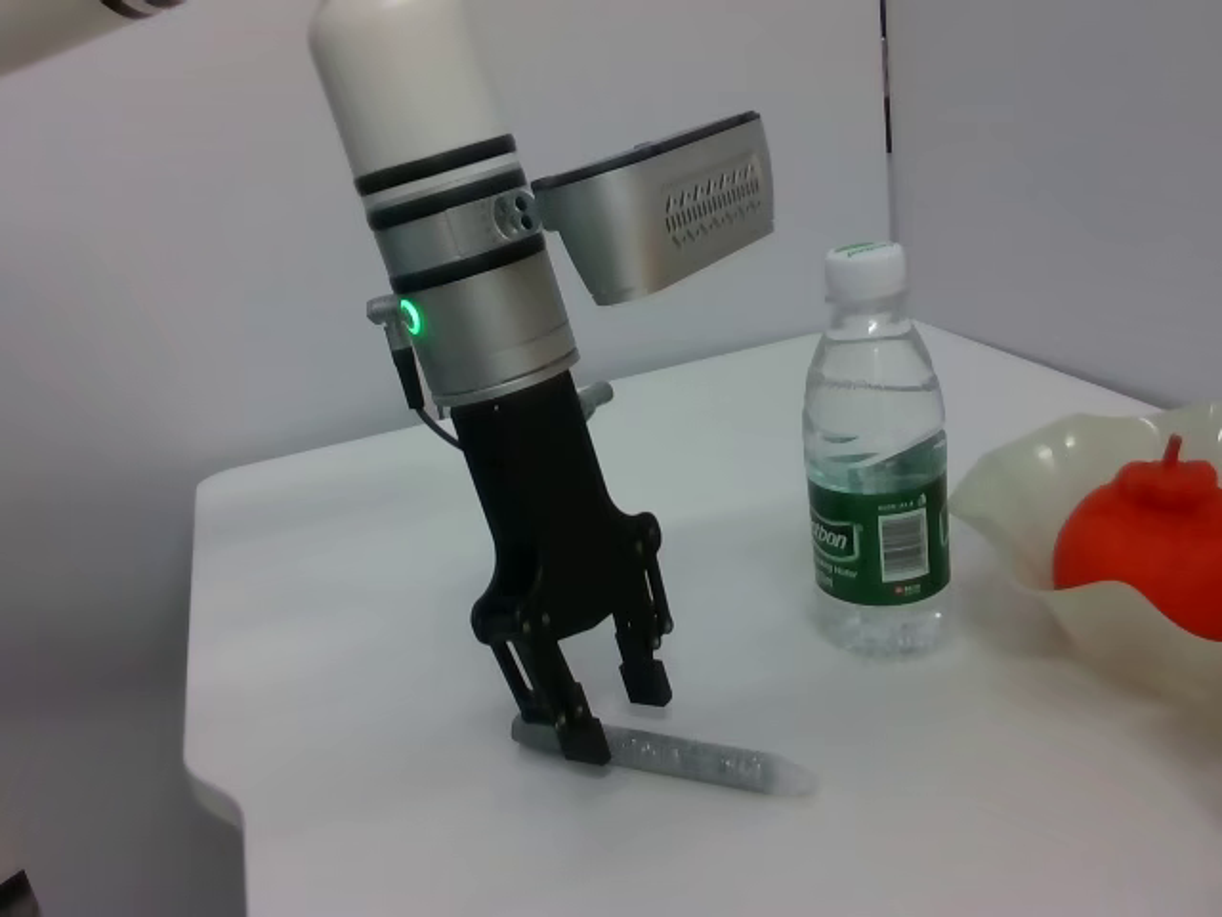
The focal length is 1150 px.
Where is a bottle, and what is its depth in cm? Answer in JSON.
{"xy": [875, 415], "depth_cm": 47.3}
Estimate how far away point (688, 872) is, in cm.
40.3
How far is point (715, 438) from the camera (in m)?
0.791
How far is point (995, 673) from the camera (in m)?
0.490
